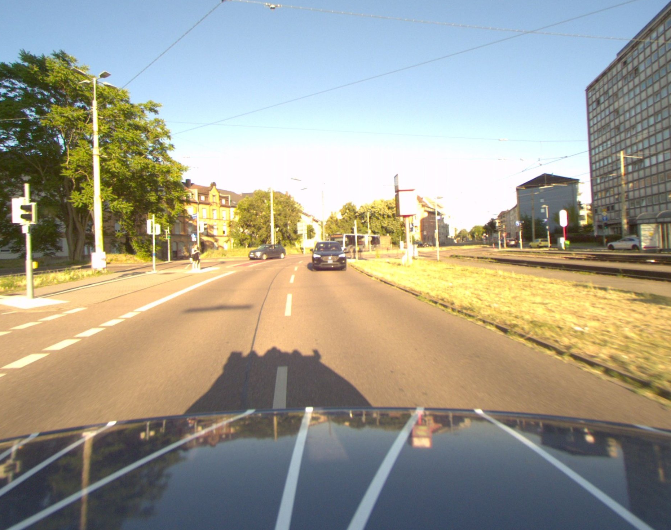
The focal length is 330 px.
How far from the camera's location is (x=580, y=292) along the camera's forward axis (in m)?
10.4

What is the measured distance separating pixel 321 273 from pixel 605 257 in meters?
22.0

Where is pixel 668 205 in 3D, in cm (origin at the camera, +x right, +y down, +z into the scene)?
(4613, -853, 4954)

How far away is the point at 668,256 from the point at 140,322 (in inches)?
1157

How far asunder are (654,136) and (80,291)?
7100 centimetres

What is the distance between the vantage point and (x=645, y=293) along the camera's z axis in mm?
10294

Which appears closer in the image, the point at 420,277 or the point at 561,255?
the point at 420,277

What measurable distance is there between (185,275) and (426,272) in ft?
40.2

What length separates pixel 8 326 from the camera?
264 inches

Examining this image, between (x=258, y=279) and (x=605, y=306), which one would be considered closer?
(x=605, y=306)

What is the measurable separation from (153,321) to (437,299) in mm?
6954

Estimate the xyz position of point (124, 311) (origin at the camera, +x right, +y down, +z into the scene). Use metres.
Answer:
(-5.45, 1.18, 8.07)

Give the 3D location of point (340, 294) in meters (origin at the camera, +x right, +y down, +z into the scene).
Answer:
(0.08, 0.92, 10.77)

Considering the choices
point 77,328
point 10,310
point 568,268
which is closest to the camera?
point 77,328

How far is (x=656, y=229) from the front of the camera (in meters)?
26.2

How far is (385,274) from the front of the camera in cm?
1596

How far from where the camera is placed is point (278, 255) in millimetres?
33778

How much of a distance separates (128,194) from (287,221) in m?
28.3

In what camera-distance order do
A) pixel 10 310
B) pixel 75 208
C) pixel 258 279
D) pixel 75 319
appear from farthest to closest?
pixel 75 208 → pixel 258 279 → pixel 10 310 → pixel 75 319

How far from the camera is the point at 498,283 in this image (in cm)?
1273

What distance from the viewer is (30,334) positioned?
599 cm

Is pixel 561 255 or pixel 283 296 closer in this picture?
pixel 283 296

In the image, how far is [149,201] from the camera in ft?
102
